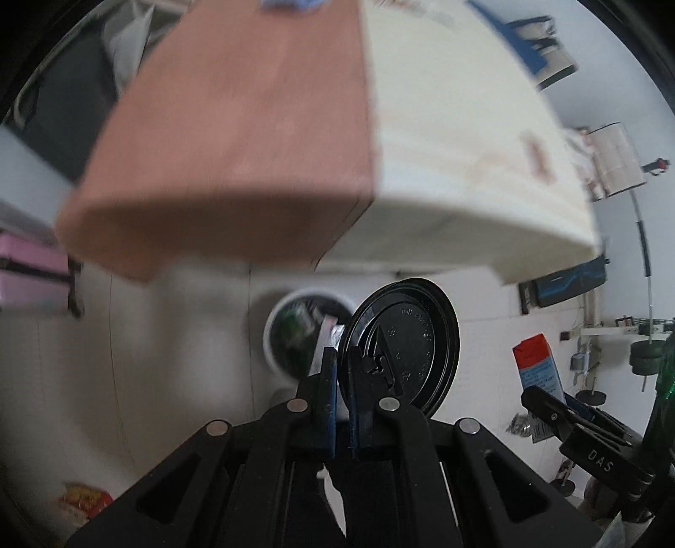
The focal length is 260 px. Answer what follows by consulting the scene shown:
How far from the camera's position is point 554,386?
0.541 feet

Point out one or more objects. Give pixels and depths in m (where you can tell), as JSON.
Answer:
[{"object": "pale floor", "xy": [169, 380], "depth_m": 0.741}, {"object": "black cup lid", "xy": [405, 342], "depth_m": 0.155}, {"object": "white round bin", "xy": [266, 337]}]

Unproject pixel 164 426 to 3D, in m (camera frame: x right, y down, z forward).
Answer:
(-0.670, 0.530, 0.706)

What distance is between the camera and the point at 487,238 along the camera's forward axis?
0.283 metres

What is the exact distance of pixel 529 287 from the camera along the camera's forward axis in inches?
44.40

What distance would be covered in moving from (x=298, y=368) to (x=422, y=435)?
632 mm

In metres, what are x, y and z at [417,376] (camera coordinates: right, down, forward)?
(0.047, 0.056, 0.150)

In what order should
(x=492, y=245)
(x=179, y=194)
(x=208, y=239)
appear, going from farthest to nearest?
1. (x=492, y=245)
2. (x=208, y=239)
3. (x=179, y=194)

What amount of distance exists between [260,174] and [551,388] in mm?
316

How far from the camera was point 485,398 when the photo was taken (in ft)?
3.363

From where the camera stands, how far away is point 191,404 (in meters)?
0.751

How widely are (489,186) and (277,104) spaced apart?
0.237 m

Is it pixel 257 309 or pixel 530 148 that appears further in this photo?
pixel 257 309

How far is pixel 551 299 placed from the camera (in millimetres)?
1075

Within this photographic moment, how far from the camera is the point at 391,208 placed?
0.215m

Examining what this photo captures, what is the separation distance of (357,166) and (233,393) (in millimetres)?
853

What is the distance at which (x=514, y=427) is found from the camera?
40.81 inches

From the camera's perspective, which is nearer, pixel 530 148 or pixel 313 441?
pixel 313 441
